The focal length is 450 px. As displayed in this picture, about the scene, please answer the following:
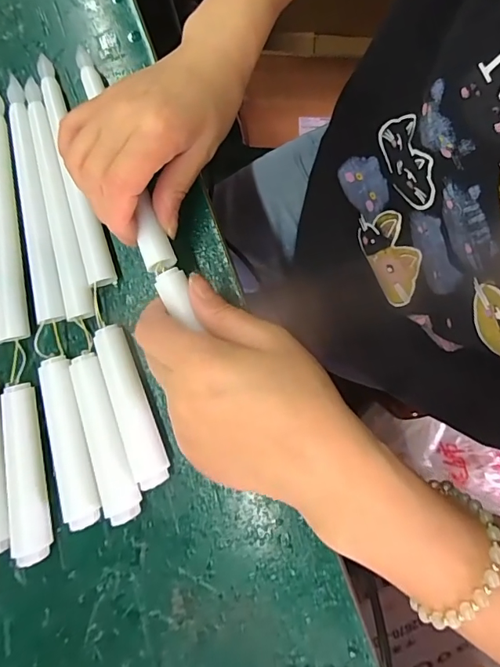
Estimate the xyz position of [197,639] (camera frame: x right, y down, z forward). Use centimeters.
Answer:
(-2.5, 14.8, 28.6)

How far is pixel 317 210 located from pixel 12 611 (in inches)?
14.71

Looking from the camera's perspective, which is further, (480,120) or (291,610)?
(291,610)

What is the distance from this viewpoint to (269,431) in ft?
0.685

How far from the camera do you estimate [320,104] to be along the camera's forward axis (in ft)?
2.723

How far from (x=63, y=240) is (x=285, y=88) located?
2.197ft

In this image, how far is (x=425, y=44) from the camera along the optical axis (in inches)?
9.22

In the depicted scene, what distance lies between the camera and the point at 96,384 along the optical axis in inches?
10.82

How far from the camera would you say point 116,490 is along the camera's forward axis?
0.888 ft

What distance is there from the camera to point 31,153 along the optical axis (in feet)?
0.926

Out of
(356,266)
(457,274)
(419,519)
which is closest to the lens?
(419,519)

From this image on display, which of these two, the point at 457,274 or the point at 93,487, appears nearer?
the point at 93,487

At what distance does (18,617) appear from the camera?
0.958ft

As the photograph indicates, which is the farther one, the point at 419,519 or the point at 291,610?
the point at 291,610

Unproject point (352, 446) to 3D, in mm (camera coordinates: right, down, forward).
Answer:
(45, 42, 208)

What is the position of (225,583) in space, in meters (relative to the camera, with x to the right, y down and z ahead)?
(-0.011, 0.124, 0.285)

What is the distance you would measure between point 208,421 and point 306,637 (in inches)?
5.62

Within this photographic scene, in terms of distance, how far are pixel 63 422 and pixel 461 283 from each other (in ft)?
0.894

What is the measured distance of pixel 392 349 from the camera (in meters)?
0.482

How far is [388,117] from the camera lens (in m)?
0.320

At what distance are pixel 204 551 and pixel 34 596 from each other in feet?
0.302

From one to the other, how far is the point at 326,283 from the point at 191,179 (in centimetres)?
26.2

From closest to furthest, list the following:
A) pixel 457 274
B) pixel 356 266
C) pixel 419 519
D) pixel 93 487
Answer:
pixel 419 519 < pixel 93 487 < pixel 457 274 < pixel 356 266
